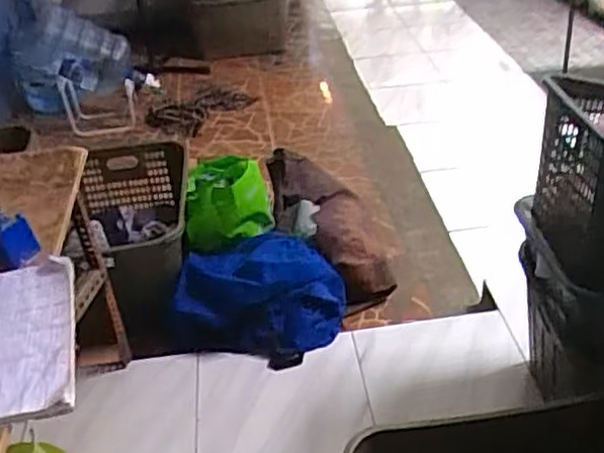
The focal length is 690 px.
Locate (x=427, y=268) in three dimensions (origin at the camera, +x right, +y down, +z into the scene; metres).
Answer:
(0.381, 0.128, 2.096)

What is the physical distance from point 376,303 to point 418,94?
1217 mm

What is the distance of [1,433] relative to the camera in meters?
0.857

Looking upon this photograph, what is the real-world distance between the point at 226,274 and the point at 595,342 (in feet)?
3.040

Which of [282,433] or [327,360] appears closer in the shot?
[282,433]

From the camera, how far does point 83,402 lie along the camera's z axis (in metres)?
1.646

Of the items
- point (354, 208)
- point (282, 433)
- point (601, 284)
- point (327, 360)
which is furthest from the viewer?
point (354, 208)

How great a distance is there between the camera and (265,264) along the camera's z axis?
1.807 metres

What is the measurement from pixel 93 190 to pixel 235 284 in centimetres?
85.0

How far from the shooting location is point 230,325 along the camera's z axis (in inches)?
68.54

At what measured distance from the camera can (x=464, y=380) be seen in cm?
171.9

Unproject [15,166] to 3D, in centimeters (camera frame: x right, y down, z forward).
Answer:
(-59.4, -12.5, 146.1)

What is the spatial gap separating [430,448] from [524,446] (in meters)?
0.155

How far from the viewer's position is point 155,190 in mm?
2295

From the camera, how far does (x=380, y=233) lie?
7.107ft

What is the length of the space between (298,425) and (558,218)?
28.83 inches

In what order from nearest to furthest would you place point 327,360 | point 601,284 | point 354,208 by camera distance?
point 601,284 < point 327,360 < point 354,208

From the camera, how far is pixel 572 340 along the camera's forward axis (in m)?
1.302

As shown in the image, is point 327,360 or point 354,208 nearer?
point 327,360

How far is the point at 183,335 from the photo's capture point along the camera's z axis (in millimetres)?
1812

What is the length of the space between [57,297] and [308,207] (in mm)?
1045

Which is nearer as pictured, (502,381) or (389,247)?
(502,381)

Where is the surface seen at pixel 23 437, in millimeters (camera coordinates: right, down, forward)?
(-527, 400, 1333)
